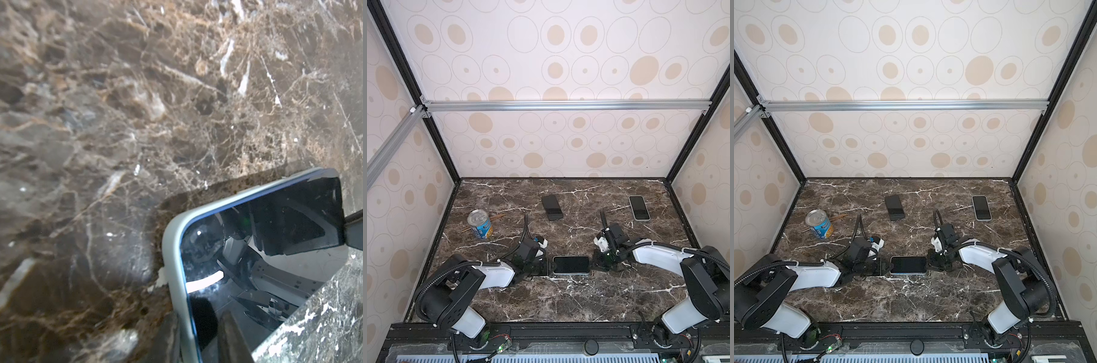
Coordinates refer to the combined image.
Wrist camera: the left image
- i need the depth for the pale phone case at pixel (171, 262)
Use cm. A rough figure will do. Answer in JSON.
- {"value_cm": 9}
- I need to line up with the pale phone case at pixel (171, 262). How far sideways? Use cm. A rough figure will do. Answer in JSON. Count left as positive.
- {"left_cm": 1}
